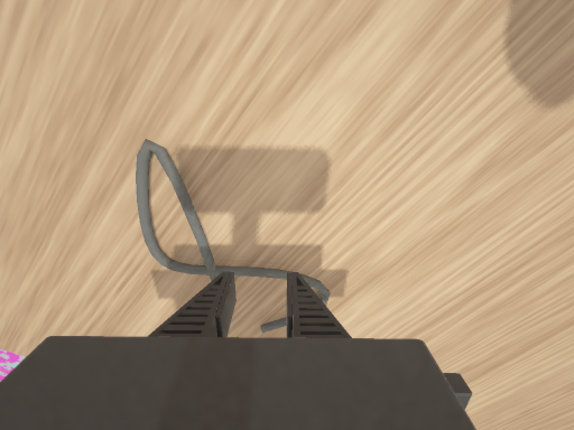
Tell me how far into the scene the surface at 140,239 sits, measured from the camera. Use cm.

14.3

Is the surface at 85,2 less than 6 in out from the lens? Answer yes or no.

Yes.

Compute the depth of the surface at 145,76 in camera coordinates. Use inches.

4.2

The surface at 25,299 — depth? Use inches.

6.3

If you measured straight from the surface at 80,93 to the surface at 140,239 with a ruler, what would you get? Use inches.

3.0

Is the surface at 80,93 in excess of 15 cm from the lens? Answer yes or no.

No.

